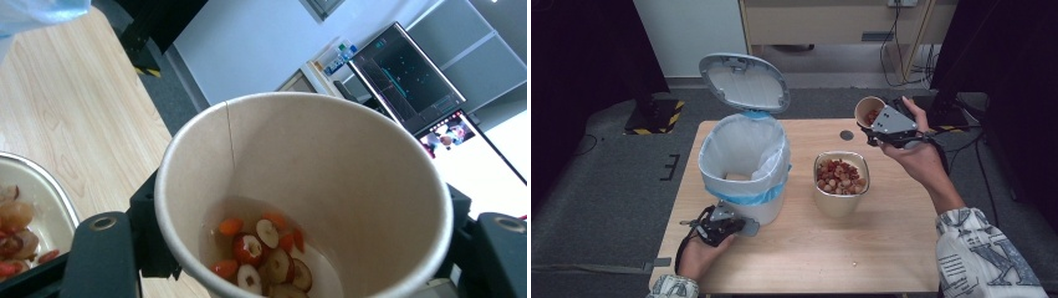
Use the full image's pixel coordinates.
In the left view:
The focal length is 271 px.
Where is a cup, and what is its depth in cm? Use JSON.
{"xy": [304, 191], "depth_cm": 12.5}
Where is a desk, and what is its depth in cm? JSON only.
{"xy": [76, 101], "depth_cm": 39.8}
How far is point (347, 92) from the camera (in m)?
1.67
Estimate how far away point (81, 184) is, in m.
0.33
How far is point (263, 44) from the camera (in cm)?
153.3
